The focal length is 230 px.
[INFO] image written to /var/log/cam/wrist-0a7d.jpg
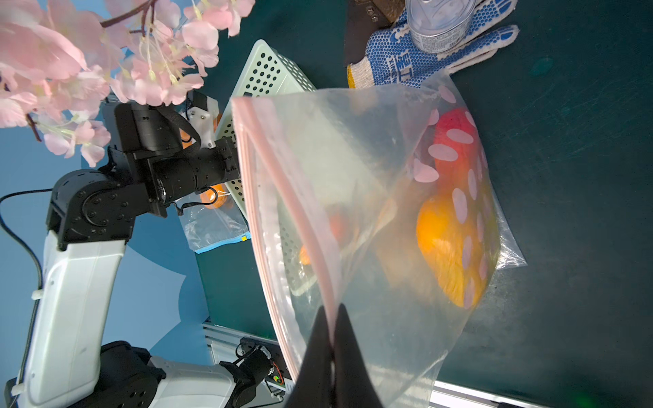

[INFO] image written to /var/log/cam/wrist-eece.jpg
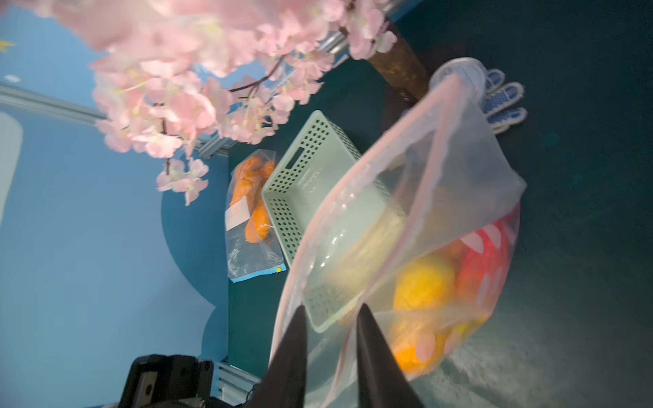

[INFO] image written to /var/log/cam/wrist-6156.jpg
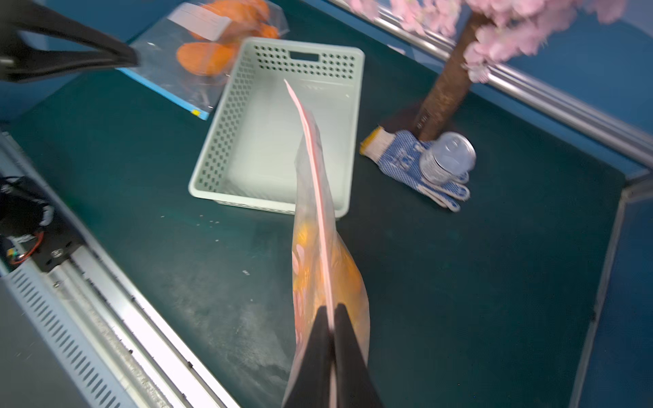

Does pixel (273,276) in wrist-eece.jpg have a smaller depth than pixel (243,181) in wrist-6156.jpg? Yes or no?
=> no
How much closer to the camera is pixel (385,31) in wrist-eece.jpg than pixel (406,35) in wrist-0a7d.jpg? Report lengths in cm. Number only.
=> 5.8
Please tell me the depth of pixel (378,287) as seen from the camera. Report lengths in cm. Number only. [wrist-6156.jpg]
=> 39.0
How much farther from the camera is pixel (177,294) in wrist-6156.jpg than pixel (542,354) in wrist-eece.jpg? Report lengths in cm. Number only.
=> 10.3
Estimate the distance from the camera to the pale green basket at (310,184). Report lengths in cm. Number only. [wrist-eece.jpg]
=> 58.5
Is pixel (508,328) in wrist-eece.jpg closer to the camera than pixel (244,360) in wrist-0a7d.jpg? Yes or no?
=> yes
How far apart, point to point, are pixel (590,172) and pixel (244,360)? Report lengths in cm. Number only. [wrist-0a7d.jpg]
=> 71.4
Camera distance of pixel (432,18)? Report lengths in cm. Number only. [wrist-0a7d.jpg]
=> 25.3
